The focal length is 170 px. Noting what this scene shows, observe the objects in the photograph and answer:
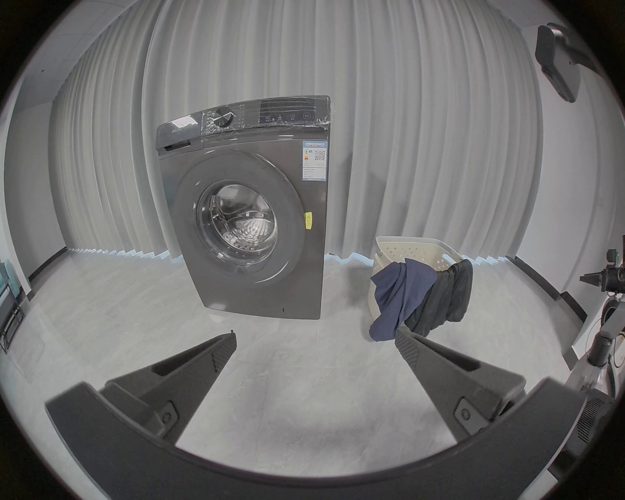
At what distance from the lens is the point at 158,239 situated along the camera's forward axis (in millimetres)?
1159

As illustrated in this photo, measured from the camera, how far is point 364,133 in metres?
0.854

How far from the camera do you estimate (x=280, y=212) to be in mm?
509

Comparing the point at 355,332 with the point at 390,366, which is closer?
the point at 390,366

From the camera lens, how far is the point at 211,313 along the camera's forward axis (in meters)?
0.752

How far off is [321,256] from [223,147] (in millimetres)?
462

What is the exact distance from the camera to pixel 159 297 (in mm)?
797

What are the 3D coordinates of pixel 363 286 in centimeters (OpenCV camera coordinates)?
(30.2, 22.1, 97.7)

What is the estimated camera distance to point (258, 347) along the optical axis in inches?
24.51

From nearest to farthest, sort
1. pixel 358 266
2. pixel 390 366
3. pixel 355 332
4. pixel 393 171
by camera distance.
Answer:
pixel 390 366 → pixel 355 332 → pixel 393 171 → pixel 358 266

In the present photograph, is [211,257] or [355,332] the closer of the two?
[211,257]

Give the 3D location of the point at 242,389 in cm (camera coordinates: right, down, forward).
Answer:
(-24.4, 49.1, 46.3)

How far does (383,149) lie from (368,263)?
0.773 m

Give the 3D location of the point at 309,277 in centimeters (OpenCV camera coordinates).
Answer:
(-1.2, 10.3, 62.4)

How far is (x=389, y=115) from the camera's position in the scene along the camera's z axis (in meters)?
0.768

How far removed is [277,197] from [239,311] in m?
0.576

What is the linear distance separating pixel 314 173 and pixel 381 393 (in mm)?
753

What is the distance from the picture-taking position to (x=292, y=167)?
446 millimetres

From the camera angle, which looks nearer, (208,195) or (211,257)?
(208,195)

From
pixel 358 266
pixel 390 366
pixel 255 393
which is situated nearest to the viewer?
pixel 255 393

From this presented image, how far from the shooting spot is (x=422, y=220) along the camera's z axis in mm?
1079

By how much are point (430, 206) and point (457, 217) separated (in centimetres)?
28.4

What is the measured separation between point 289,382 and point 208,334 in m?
0.425
